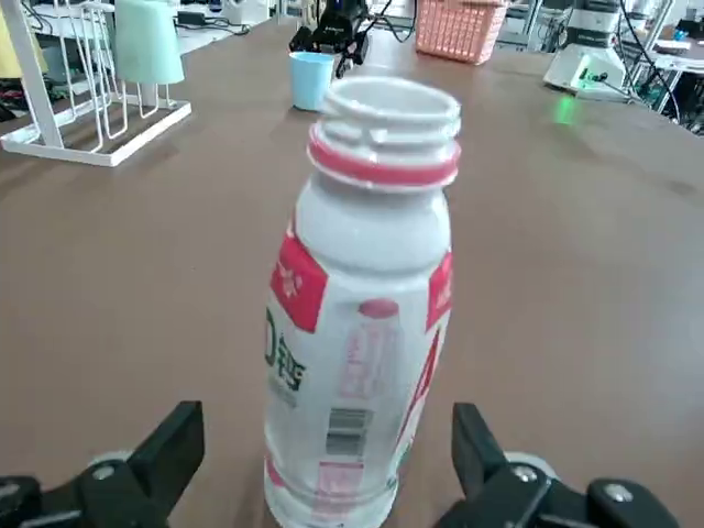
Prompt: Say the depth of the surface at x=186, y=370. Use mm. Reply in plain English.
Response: From the viewpoint of this photo, the surface at x=186, y=370 is 274 millimetres away.

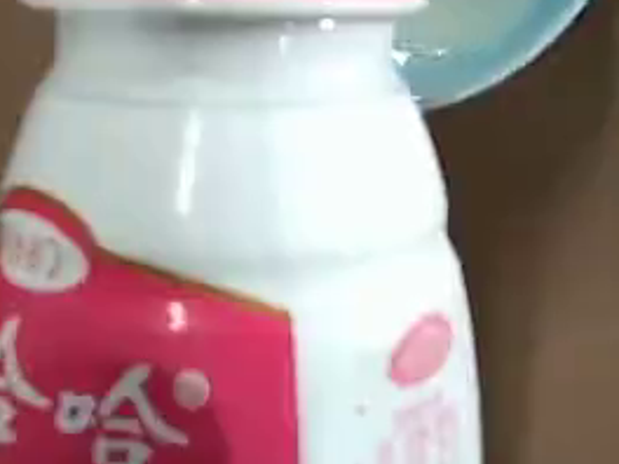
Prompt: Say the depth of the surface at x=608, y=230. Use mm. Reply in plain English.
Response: From the viewpoint of this photo, the surface at x=608, y=230 is 210 millimetres away.

